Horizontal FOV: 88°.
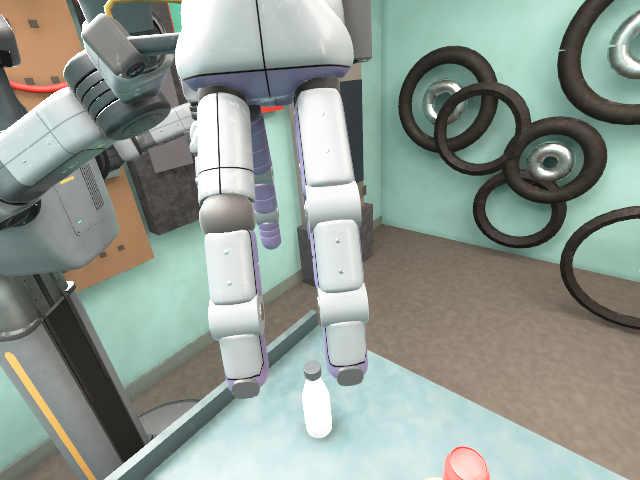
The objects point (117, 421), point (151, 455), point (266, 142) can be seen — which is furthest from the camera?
point (117, 421)

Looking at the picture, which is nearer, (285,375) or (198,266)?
(285,375)

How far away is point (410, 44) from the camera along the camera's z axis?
2.773 m

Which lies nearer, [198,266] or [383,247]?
[198,266]

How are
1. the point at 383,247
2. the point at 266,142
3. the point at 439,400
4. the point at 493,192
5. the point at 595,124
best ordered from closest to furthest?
the point at 266,142 < the point at 439,400 < the point at 595,124 < the point at 493,192 < the point at 383,247

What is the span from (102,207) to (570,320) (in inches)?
101.75

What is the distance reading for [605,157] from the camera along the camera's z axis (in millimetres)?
2137

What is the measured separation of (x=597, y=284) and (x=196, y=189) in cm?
283.7

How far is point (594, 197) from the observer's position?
2391mm

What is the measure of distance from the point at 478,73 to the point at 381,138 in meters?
1.057

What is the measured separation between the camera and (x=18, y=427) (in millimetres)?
1472

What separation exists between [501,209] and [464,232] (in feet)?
1.293

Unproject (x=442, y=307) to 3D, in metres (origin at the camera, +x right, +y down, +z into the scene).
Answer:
(0.864, 0.476, 2.337)

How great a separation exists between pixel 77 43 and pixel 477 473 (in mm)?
1785

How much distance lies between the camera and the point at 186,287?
1968mm

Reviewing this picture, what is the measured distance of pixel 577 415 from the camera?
1567mm

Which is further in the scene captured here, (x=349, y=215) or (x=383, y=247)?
(x=383, y=247)

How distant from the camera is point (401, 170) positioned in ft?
10.753

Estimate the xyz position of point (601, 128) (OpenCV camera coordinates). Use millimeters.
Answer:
(1888, -748, 2222)

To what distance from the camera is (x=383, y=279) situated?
8.871ft

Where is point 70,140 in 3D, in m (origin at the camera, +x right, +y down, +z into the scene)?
(-0.359, -0.143, 0.477)

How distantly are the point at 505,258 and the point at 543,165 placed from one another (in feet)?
2.739

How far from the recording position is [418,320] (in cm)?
223.6
